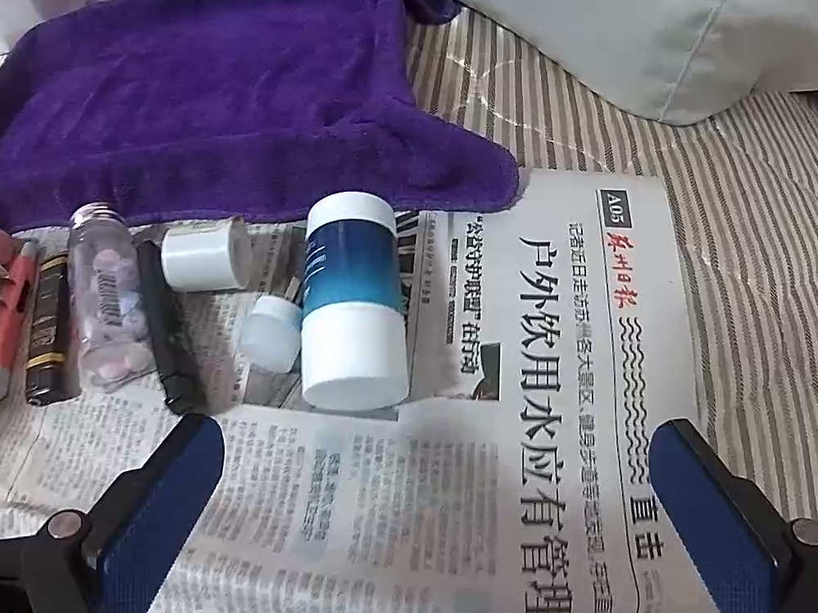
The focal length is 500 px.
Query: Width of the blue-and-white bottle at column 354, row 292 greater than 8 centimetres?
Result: no
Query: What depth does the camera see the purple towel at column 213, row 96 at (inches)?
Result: around 10.6 inches
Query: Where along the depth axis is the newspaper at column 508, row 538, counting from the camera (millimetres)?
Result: around 147 millimetres
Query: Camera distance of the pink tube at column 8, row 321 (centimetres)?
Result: around 18.2 centimetres
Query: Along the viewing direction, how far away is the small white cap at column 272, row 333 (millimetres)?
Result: around 174 millimetres
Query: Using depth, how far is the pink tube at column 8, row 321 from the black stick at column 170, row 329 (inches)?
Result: around 4.3 inches
